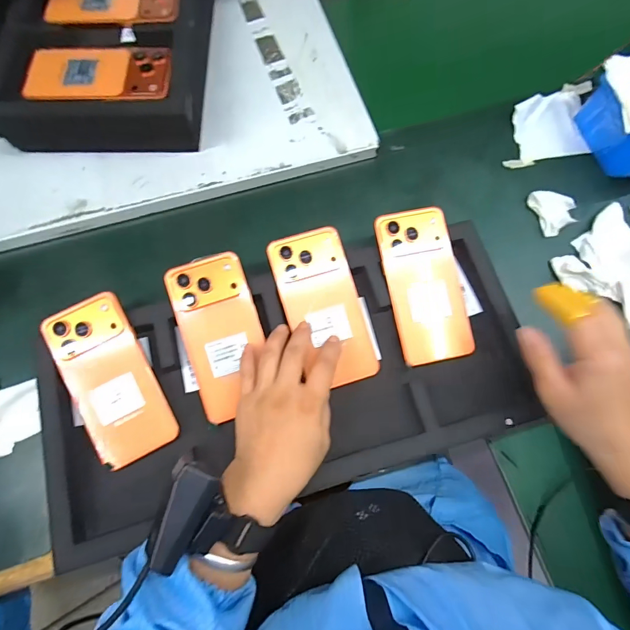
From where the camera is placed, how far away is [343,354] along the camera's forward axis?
39.6cm

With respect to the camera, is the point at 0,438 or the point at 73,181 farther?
the point at 73,181

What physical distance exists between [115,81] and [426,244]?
0.393 meters

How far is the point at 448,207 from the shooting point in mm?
474

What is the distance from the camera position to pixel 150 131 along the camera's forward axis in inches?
17.10

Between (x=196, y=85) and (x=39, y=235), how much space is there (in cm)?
25.3

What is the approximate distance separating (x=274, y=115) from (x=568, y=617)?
0.544 metres

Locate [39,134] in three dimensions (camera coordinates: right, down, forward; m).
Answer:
(-0.314, -0.205, 0.439)

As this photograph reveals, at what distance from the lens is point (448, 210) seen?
18.68 inches

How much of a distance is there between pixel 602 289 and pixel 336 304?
300 millimetres

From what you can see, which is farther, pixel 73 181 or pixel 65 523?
pixel 73 181

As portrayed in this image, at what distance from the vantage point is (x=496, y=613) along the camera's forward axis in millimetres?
235

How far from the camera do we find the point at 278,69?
514mm

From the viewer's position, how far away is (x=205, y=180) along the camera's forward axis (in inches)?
18.00

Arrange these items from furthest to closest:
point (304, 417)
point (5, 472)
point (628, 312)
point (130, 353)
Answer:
point (5, 472) > point (628, 312) > point (130, 353) > point (304, 417)

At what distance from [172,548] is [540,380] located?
313 millimetres

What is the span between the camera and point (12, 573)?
355 millimetres

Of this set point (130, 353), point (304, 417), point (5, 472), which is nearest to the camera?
point (304, 417)

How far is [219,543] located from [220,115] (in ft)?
1.546

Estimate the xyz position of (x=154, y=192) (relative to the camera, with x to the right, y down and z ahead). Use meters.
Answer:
(-0.186, -0.143, 0.450)

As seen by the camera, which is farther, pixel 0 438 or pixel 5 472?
pixel 5 472

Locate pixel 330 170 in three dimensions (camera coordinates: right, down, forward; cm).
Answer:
(1.9, -17.8, 47.6)

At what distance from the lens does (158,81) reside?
1.438 feet
